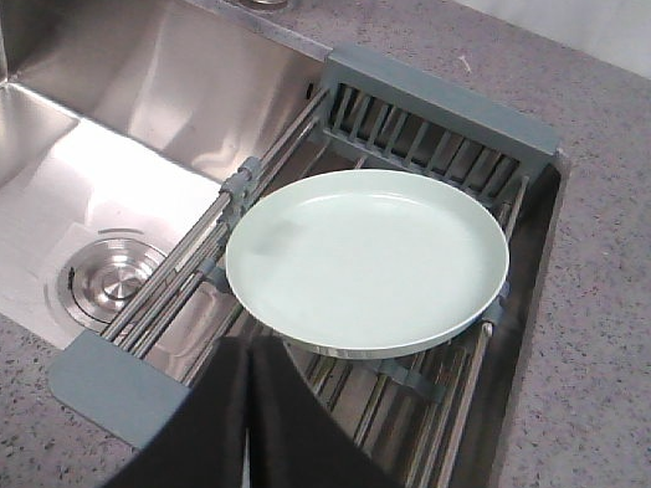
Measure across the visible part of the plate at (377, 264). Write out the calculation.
Actual size ~ 17.5 cm
Edge pixels: (226, 264), (507, 264)
Size in pixels = 507 - 226 = 281 px
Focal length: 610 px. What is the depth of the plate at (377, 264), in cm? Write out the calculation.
Depth = focal length * actual size / size in pixels = 610 * 17.5 / 281 = 38.0 cm
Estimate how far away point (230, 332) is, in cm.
41.2
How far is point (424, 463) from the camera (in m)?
0.32
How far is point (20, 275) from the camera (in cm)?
56.3
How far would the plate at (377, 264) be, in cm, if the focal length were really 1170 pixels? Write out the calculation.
Depth = focal length * actual size / size in pixels = 1170 * 17.5 / 281 = 72.9 cm
